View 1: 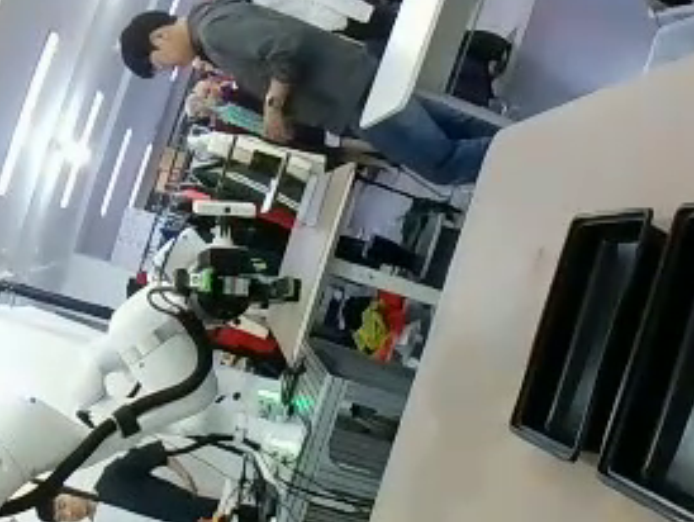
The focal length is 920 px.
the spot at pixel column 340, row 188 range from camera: 2.75 meters
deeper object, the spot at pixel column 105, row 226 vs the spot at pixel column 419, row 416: the spot at pixel column 105, row 226
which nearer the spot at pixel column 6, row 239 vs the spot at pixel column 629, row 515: the spot at pixel column 629, row 515
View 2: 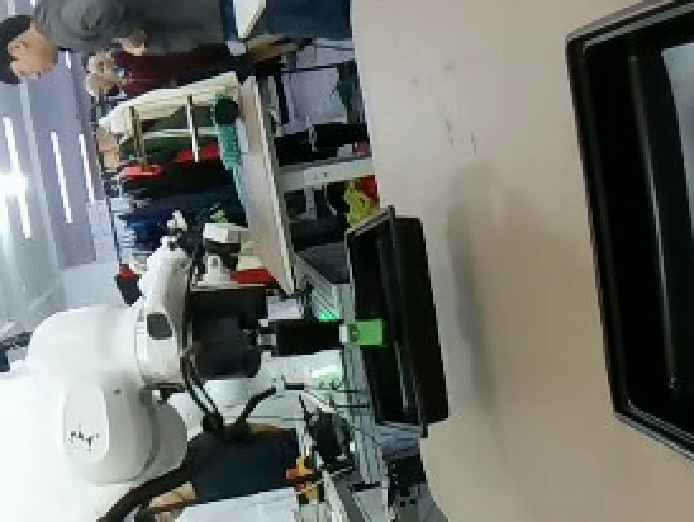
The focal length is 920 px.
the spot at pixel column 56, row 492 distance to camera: 4.35 meters
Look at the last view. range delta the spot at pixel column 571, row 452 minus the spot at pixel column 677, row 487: 0.15 meters
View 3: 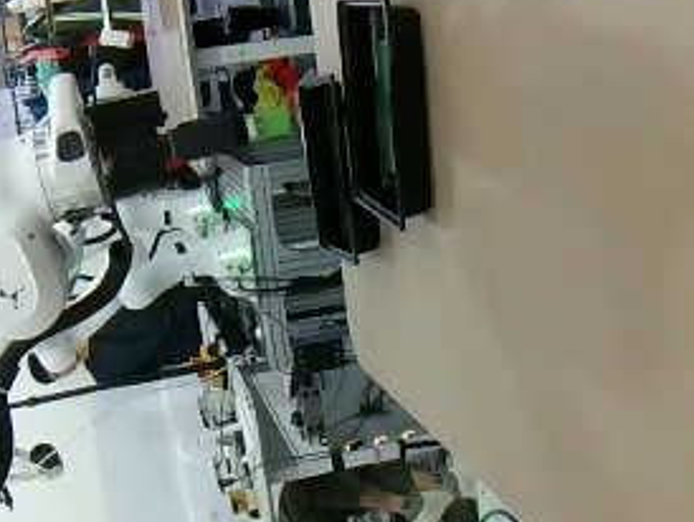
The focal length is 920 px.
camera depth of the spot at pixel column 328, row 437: 3.30 meters
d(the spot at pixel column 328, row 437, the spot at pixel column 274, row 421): 0.45 meters
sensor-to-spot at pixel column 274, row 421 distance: 2.89 meters
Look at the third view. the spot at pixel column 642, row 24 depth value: 0.42 meters
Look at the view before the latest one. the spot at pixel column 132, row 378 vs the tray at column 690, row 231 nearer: the tray at column 690, row 231
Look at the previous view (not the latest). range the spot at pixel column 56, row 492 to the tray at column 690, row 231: 4.42 meters
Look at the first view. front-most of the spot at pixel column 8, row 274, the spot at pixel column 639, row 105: the spot at pixel column 639, row 105
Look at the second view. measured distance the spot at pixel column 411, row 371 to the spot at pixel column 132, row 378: 0.26 meters
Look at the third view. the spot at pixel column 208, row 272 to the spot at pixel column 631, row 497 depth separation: 2.28 meters
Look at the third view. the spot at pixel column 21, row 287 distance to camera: 0.76 meters
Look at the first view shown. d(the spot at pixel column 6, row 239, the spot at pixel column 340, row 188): 3.49 meters
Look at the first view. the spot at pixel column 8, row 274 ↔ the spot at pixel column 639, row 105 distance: 5.63 meters
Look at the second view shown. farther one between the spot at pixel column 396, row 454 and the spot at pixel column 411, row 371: the spot at pixel column 396, row 454
